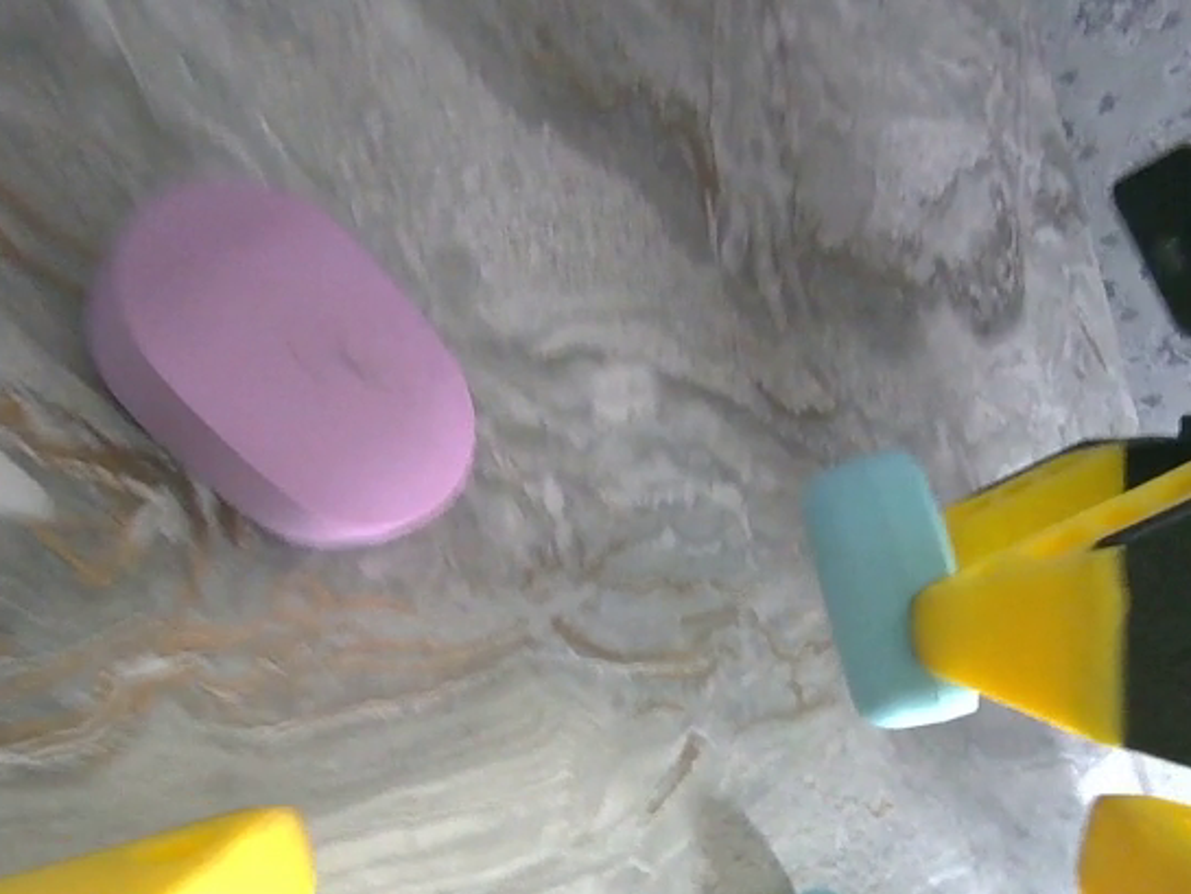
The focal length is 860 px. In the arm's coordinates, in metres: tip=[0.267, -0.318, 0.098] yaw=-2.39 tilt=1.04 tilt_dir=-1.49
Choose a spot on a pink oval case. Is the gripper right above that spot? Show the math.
Pink oval case: pixel (285, 361)
Spot straight below the gripper: (350, 825)
Gap right in the picture ≈ -0.033 m
Gap up in the picture ≈ 0.065 m
Picture right, in the arm's axes = (cos(yaw), sin(yaw)) = (cos(-2.39), sin(-2.39)) = (-0.731, -0.683)
Picture up, in the arm's axes = (-sin(yaw), cos(yaw)) = (0.683, -0.731)
Move = gap right × picture right + gap up × picture up = -0.033 × (-0.731, -0.683) + 0.065 × (0.683, -0.731) = (0.069, -0.025) m
Goal = tip + move = (0.267, -0.318) + (0.069, -0.025) = (0.336, -0.343) m
Length of the move = √(0.069² + (-0.025)²) = 0.073 m
Lined up (within 0.02 m)? 0.073 ≥ 0.02, so no
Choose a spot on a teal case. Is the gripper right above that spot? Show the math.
Teal case: pixel (883, 586)
Spot straight below the gripper: (350, 825)
Gap right in the picture ≈ 0.071 m
Gap up in the picture ≈ 0.043 m
Picture right, in the arm's axes = (cos(yaw), sin(yaw)) = (cos(-2.39), sin(-2.39)) = (-0.731, -0.683)
Picture up, in the arm's axes = (-sin(yaw), cos(yaw)) = (0.683, -0.731)
Move = gap right × picture right + gap up × picture up = 0.071 × (-0.731, -0.683) + 0.043 × (0.683, -0.731) = (-0.023, -0.080) m
Goal = tip + move = (0.267, -0.318) + (-0.023, -0.080) = (0.244, -0.398) m
Length of the move = √((-0.023)² + (-0.080)²) = 0.083 m
Lined up (within 0.02 m)? 0.083 ≥ 0.02, so no
